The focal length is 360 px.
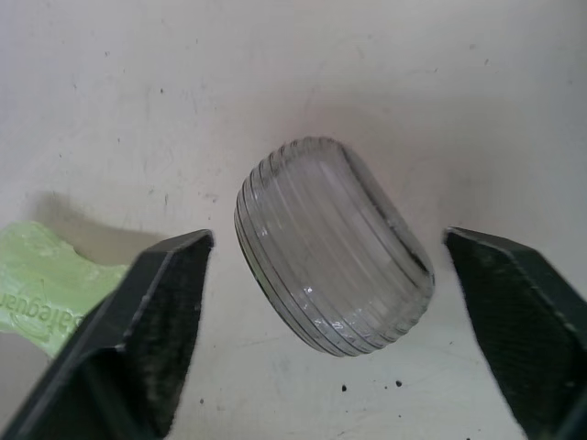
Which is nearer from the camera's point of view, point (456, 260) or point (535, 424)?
point (535, 424)

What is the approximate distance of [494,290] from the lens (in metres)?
0.076

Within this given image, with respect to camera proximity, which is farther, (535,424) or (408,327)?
(408,327)

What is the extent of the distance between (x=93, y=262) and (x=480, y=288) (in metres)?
0.183

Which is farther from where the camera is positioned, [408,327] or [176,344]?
[408,327]

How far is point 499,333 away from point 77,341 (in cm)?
8.2

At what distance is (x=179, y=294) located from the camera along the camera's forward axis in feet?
0.247

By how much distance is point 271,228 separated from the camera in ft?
0.295

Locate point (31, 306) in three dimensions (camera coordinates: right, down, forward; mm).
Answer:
(-132, 44, 176)

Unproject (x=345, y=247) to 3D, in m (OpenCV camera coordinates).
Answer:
(0.012, 0.007, 0.085)

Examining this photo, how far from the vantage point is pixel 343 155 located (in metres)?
0.096

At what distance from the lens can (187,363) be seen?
7.8 cm

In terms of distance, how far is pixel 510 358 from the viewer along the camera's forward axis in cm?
7.2

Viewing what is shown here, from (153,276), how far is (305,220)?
3.7 cm

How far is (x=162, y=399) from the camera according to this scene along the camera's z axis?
0.219 feet

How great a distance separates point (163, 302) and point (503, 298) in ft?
0.227

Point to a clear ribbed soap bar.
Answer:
[336, 247]

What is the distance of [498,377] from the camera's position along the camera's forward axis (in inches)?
3.05
